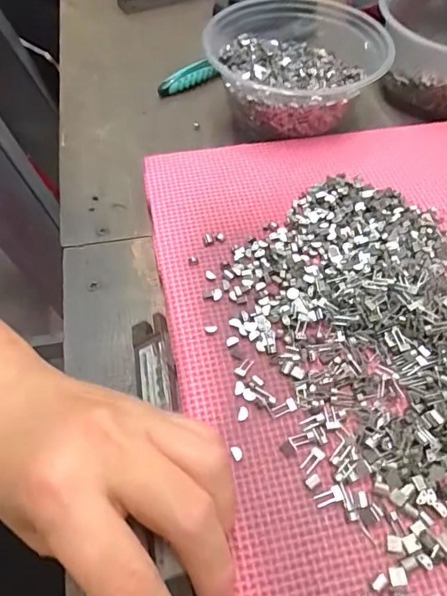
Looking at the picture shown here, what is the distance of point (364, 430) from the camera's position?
214 mm

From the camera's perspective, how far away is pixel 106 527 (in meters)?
0.14

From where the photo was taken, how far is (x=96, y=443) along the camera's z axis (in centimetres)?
15.6

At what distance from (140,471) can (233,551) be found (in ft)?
0.21

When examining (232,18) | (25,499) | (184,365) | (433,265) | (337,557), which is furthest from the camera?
(232,18)

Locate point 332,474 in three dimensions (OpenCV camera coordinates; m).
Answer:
(0.049, 0.080, 0.204)

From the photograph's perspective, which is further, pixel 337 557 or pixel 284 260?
pixel 284 260

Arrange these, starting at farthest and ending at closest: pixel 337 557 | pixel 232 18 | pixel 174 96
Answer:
pixel 174 96 → pixel 232 18 → pixel 337 557

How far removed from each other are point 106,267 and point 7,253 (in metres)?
0.51

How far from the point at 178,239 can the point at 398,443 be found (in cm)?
16.8

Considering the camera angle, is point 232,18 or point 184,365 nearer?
point 184,365

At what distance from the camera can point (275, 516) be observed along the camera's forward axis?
7.70 inches

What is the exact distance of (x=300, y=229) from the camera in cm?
28.3

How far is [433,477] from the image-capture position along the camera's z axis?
0.659ft

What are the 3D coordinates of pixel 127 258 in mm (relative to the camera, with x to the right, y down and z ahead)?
(-62, -25, 294)

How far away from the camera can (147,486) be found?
0.15 metres

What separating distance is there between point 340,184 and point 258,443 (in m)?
0.18

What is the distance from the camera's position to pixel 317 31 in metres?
0.46

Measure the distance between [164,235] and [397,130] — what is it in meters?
0.20

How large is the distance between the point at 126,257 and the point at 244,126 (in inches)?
5.60

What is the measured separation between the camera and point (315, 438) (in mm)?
213

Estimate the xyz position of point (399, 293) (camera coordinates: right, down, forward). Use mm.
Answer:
(96, -2, 247)
